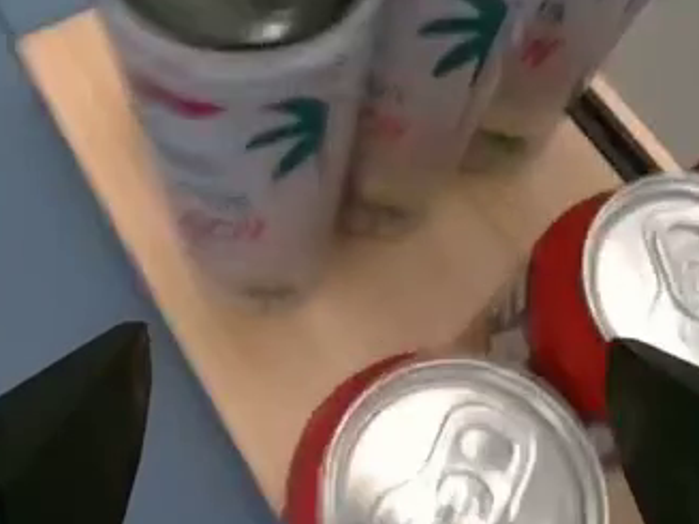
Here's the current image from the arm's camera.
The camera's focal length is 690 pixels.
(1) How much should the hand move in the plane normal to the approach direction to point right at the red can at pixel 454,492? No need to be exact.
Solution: Right: 15 millimetres, down: 34 millimetres.
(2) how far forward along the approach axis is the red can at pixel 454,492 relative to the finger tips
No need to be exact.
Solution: 12 millimetres.
